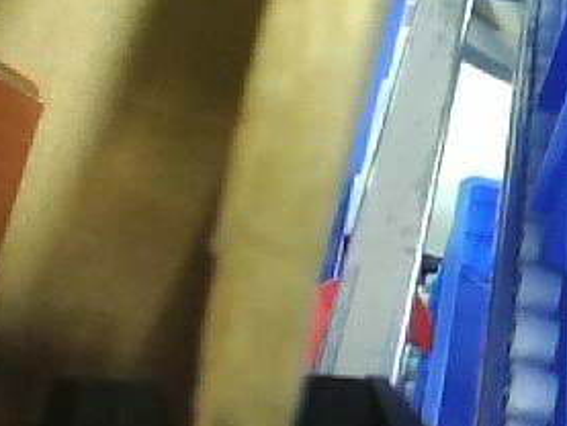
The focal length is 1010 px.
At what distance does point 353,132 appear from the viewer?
0.081 meters

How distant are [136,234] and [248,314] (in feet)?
0.586

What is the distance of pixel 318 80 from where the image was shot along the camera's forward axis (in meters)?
0.079

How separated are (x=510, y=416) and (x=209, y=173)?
0.310m

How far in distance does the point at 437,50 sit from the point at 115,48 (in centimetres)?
46.2

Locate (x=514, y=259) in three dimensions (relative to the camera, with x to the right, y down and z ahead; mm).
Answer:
(129, 25, 577)

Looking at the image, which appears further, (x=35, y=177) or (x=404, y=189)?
(x=404, y=189)

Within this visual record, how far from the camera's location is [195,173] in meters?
0.256

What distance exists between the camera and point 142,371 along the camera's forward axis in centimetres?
25.2

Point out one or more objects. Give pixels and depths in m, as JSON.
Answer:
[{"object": "plain cardboard wall", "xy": [312, 87], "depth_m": 0.079}]

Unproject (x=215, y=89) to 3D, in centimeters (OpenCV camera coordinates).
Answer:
(-1.7, -3.2, 25.8)

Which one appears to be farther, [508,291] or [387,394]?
[508,291]

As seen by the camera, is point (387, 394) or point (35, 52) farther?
point (35, 52)

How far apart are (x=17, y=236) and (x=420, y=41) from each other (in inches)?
19.22

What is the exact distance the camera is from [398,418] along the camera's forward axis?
0.104 meters

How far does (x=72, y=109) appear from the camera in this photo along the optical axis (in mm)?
254

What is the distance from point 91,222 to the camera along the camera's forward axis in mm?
252

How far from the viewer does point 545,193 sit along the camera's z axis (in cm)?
57.6
